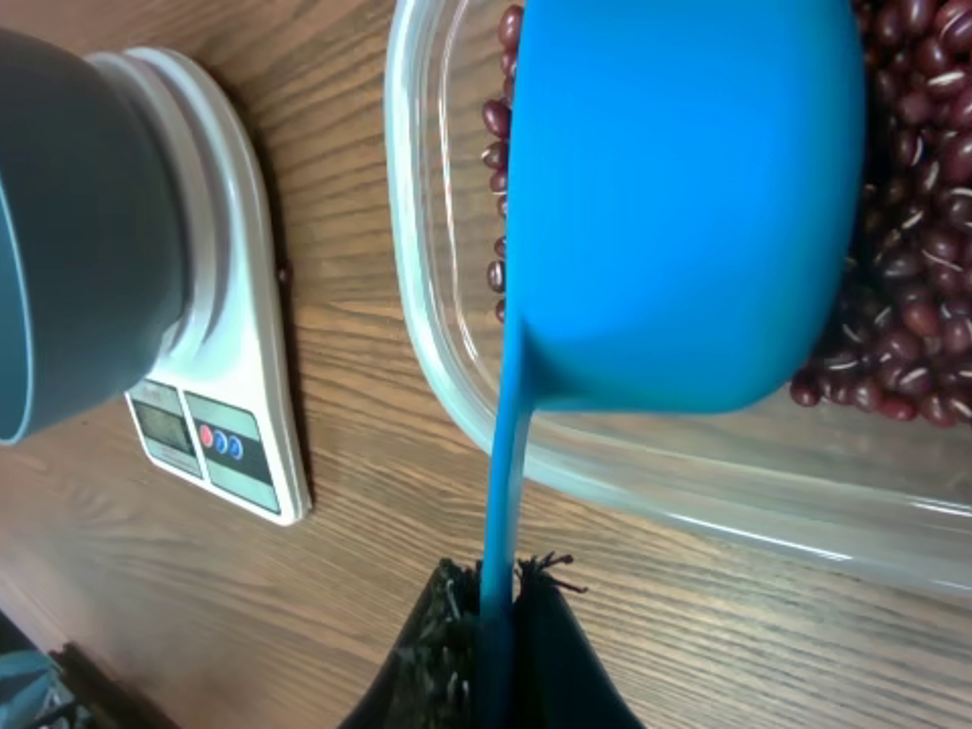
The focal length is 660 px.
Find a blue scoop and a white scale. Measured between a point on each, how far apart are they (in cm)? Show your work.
Blue scoop: pixel (685, 169), depth ~ 9.7 cm
White scale: pixel (213, 397), depth ~ 31.8 cm
Difference across the image ~ 17.7 cm
Depth difference = 31.8 - 9.7 = 22.1 cm
Distance = sqrt(difference across the image**2 + depth difference**2) = sqrt(17.7**2 + 22.1**2) = 28.3 cm
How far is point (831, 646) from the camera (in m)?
0.18
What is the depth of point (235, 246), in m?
0.28
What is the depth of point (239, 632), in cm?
40.7
